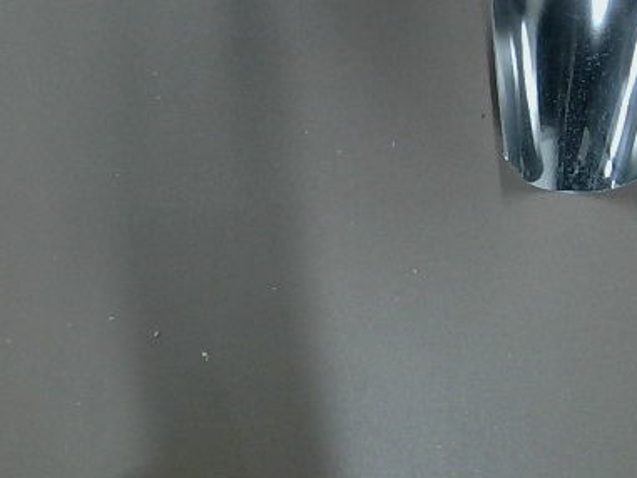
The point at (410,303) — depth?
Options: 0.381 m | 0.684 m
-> 0.381 m
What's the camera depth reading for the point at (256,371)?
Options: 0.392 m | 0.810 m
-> 0.392 m
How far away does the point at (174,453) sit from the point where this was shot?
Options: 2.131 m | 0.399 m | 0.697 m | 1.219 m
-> 0.399 m
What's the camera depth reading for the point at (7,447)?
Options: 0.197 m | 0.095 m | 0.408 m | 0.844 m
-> 0.408 m
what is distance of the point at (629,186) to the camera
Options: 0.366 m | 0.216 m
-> 0.366 m
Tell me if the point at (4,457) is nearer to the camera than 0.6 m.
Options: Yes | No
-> Yes
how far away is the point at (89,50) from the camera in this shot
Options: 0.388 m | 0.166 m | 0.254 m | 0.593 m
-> 0.388 m
